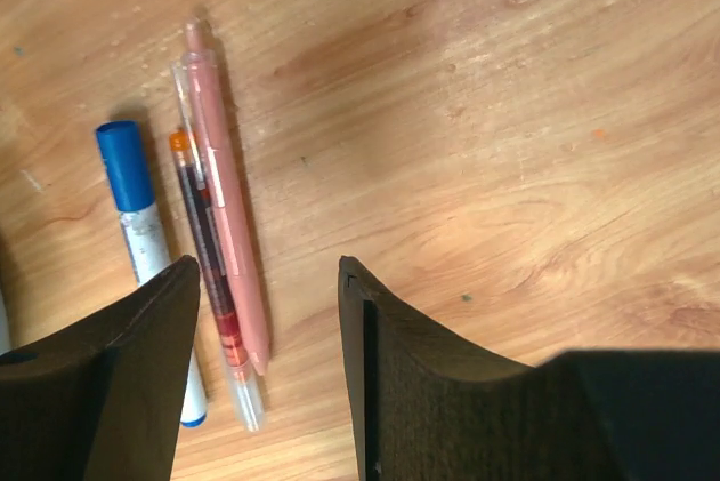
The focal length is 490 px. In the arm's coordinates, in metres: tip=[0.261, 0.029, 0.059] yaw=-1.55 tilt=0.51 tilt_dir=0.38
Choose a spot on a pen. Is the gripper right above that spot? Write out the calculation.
Pen: at (240, 375)
Going straight down, the gripper lands at: (293, 216)
Offset right in the image ~ -0.024 m
Offset up in the image ~ -0.079 m
Image right, in the arm's axes = (cos(yaw), sin(yaw)) = (cos(-1.55), sin(-1.55)) = (0.021, -1.000)
Image up, in the arm's axes = (-sin(yaw), cos(yaw)) = (1.000, 0.021)
Move = offset right * image right + offset up * image up = -0.024 * (0.021, -1.000) + (-0.079) * (1.000, 0.021) = (-0.080, 0.022) m
Goal = tip + move = (0.261, 0.029) + (-0.080, 0.022) = (0.181, 0.051) m
Length of the move = sqrt((-0.080)**2 + 0.022**2) = 0.083 m
Lined up (within 0.02 m)? 0.083 >= 0.02, so no
